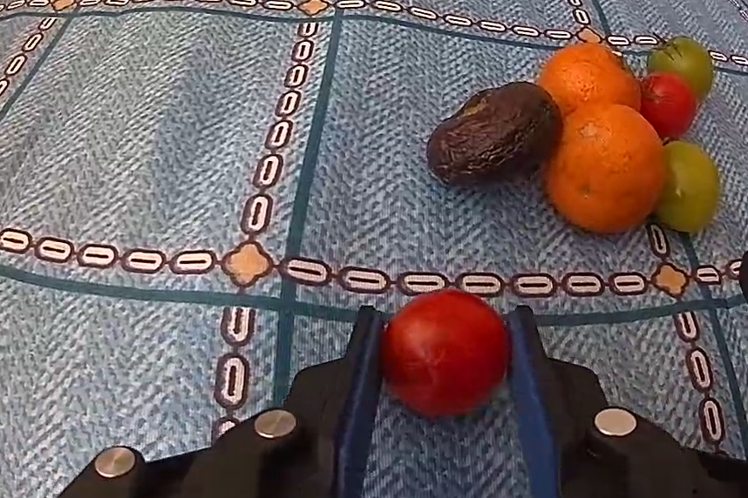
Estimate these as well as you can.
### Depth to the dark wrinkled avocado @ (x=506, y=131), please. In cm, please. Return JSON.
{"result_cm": 14.7}

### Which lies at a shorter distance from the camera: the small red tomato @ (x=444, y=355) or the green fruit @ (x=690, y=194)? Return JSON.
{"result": "small red tomato"}

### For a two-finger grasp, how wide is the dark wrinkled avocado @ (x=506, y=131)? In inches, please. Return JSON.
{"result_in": 1.0}

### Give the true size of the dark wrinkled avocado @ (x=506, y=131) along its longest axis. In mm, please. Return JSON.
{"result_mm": 39}

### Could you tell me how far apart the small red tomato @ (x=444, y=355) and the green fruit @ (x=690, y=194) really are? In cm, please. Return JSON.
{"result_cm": 10.2}

